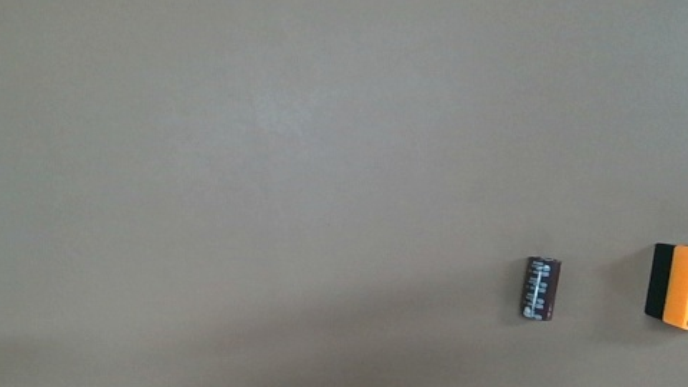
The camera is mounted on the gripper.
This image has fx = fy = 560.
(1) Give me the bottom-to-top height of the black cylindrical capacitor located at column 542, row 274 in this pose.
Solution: Roughly 1.1 inches
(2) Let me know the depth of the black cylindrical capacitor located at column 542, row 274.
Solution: Roughly 21.4 inches
